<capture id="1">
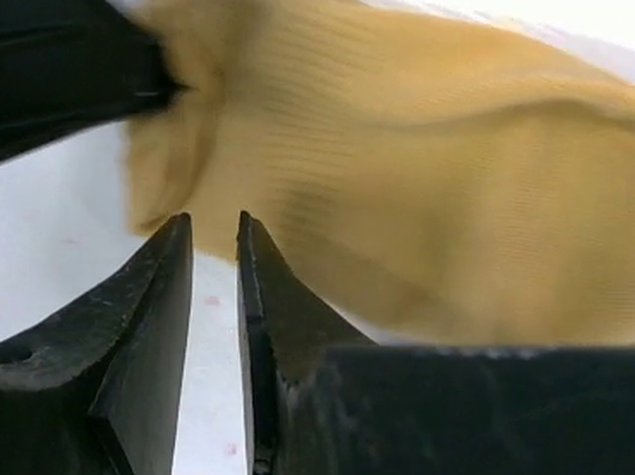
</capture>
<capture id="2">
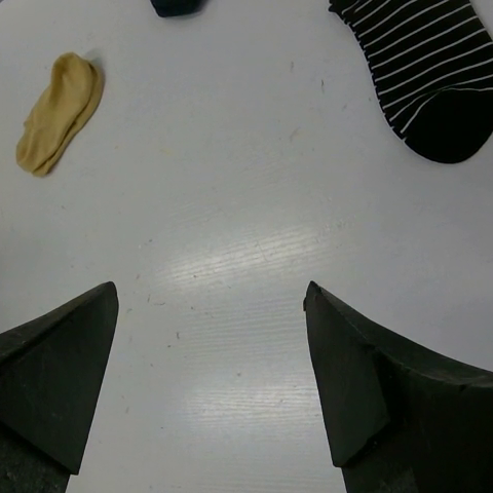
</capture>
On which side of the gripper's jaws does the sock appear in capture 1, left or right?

Right

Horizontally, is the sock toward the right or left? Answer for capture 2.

Right

